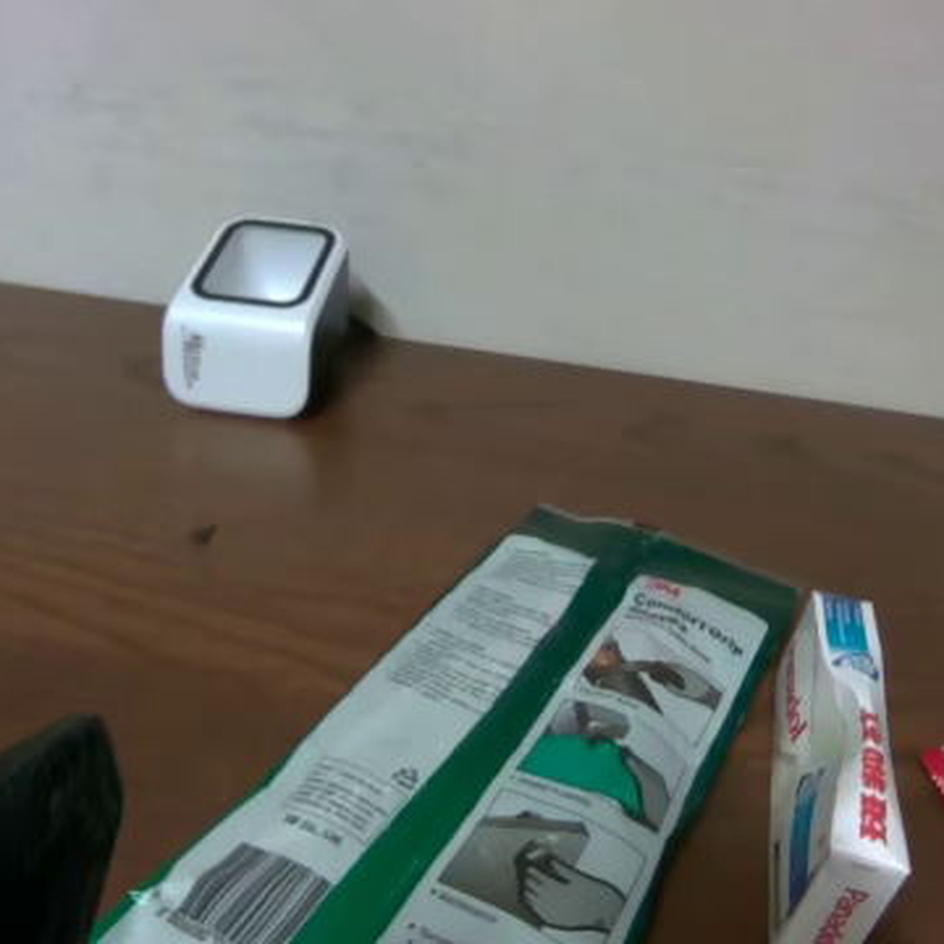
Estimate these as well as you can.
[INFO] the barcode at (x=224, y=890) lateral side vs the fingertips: left
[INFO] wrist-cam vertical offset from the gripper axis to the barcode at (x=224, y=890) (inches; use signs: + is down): 5.5
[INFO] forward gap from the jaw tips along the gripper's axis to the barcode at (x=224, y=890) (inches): 3.8
